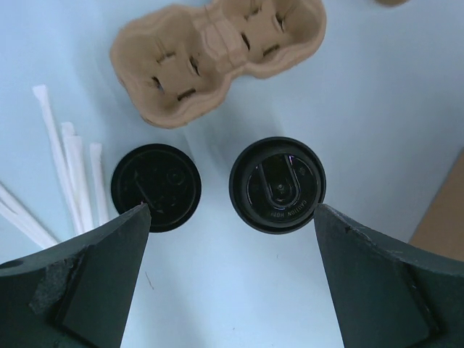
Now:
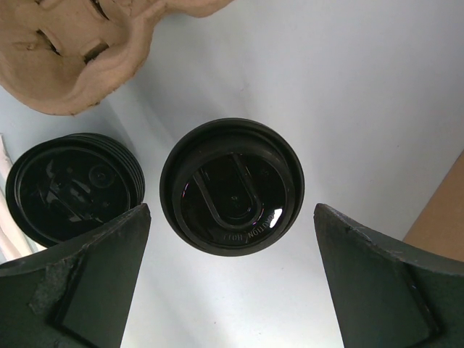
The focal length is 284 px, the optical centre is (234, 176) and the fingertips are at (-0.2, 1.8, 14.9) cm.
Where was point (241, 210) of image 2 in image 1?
[284, 195]
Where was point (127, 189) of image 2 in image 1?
[194, 186]
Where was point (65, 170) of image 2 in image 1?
[152, 169]
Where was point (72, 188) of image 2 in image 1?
[154, 183]
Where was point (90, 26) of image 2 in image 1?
[187, 78]
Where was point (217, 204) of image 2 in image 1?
[269, 188]
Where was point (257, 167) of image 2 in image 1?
[297, 166]
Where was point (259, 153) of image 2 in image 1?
[300, 156]
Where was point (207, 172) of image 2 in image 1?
[265, 166]
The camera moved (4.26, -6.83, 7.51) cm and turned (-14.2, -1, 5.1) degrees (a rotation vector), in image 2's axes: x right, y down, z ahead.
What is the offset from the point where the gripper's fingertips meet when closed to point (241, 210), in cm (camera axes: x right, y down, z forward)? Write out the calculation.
Same point in image 1: (284, 195)
Lens distortion: small
With the camera's turn undone = (284, 195) rotated by (14.2, 1, -5.1) degrees = (288, 119)
Shift in y = 119 − 210 = -91 px
Pixels from centre = 119 − 176 = -57 px
Depth = (focal length × move down − pixels from centre × move ahead) / shift = (284 × (-6.83) − (-57) × 7.51) / (-91) = (-1939.72 − (-428.07)) / (-91) = -1511.65 / (-91) = 16.6 cm
Right of the camera = (x − centre x) × depth / focal length = (241 − 234) × 16.6 / 284 = 0.4 cm
Down from the camera = (y − centre y) × depth / focal length = (210 − 176) × 16.6 / 284 = 2.0 cm
Offset = (right, down, depth) − fingertips = (0.4, 2.0, 16.6) − (-0.2, 1.8, 14.9) = (0.6, 0.2, 1.7) cm
If I closed now, would that point be between the fingertips? maybe
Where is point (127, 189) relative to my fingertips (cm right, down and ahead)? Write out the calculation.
Same point in image 1: (194, 186)
Lens distortion: small
With the camera's turn undone = (194, 186) rotated by (14.2, 1, -5.1) degrees = (196, 118)
Shift in y = 118 − 189 = -71 px
Pixels from centre = 118 − 176 = -58 px
Depth = (focal length × move down − pixels from centre × move ahead) / shift = (284 × (-6.83) − (-58) × 7.51) / (-71) = (-1939.72 − (-435.58)) / (-71) = -1504.14 / (-71) = 21.2 cm
Right of the camera = (x − centre x) × depth / focal length = (127 − 234) × 21.2 / 284 = -8.0 cm
Down from the camera = (y − centre y) × depth / focal length = (189 − 176) × 21.2 / 284 = 1.0 cm
Offset = (right, down, depth) − fingertips = (-8.0, 1.0, 21.2) − (-0.2, 1.8, 14.9) = (-7.8, -0.8, 6.3) cm
If I closed now, would that point be between the fingertips? no
